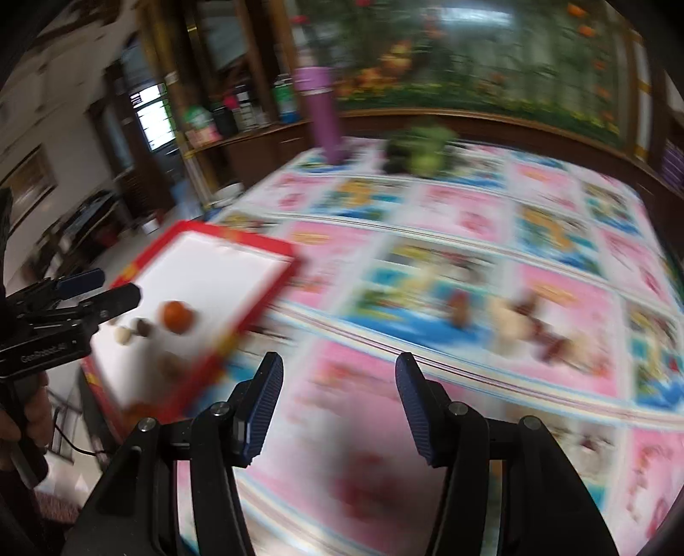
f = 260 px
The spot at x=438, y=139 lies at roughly 33.4 cm from the camera.
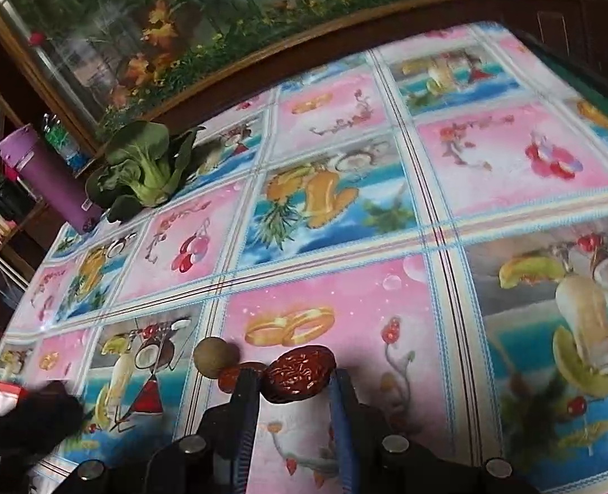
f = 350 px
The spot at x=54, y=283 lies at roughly 40.6 cm from the camera.
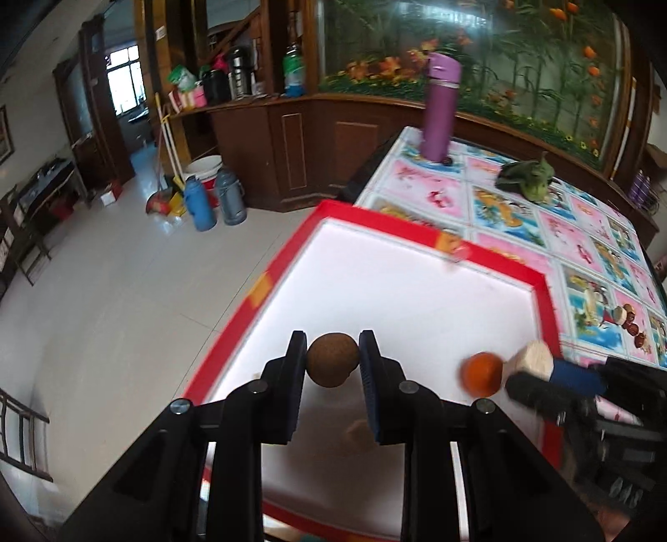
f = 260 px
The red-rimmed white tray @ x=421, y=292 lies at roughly 21.2 cm from the camera.
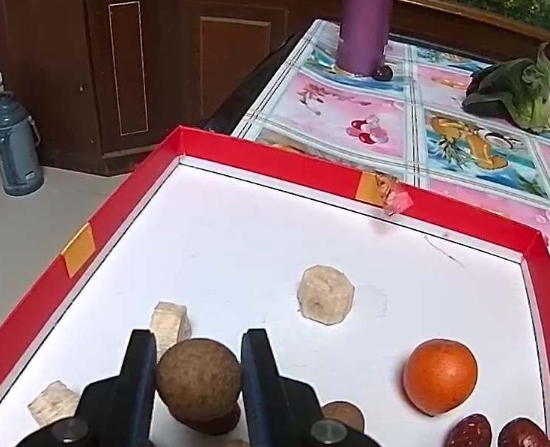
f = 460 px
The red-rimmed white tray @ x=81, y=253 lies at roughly 20.1 cm from the camera.
